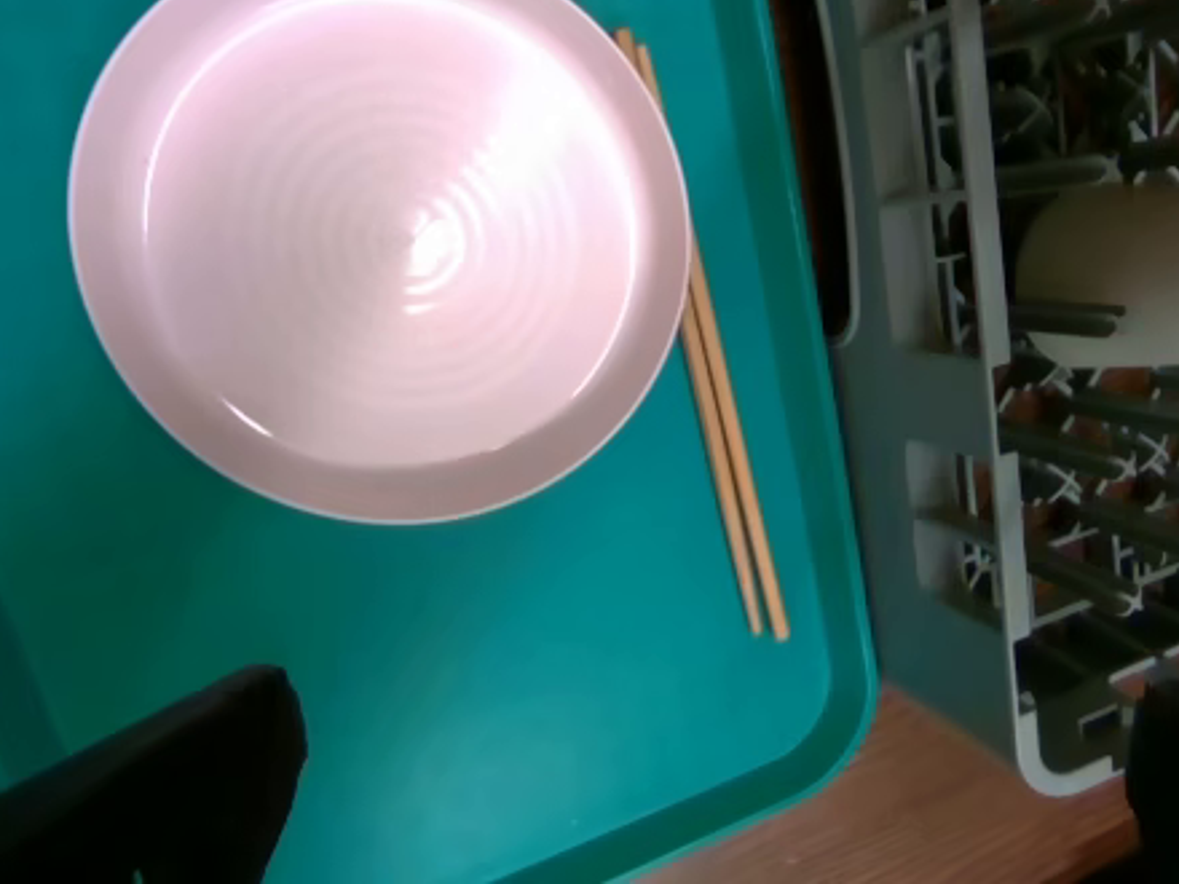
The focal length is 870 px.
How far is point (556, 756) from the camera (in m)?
0.34
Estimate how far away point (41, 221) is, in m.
0.26
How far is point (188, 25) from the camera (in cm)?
25.0
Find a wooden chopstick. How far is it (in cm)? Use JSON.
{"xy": [706, 357], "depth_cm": 33.7}
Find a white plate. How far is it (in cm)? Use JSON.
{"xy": [379, 218], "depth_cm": 28.7}
